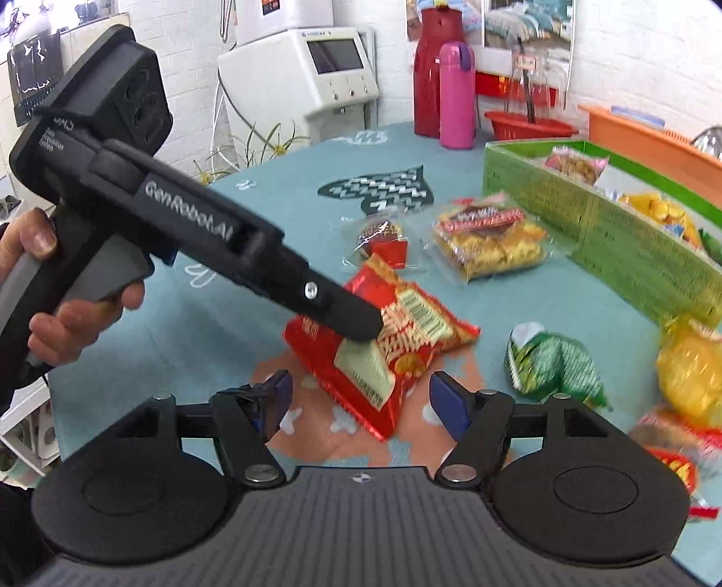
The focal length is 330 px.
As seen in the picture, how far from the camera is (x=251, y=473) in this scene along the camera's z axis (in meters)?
0.055

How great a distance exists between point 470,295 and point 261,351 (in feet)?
0.479

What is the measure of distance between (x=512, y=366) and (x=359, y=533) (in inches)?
5.12

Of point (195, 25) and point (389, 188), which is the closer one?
point (389, 188)

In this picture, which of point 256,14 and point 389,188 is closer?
point 389,188

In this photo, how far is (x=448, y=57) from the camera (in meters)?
0.439

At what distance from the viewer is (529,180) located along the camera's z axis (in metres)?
0.266

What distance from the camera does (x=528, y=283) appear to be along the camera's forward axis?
0.234 metres

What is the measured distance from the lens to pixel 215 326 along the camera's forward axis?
8.87 inches

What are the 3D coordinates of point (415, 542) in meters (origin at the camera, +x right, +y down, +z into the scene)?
(0.008, 0.037, 0.040)

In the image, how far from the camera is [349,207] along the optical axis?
36.0 cm

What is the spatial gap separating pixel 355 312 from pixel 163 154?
3.531ft

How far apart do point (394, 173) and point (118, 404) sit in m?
0.414

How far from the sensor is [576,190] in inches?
8.70

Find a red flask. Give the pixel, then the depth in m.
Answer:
(429, 72), 0.547 m

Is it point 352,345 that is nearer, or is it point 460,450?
point 460,450

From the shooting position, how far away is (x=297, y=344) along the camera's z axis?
17.5cm

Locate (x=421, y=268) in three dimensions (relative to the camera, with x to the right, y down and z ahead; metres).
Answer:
(0.046, -0.019, 0.259)
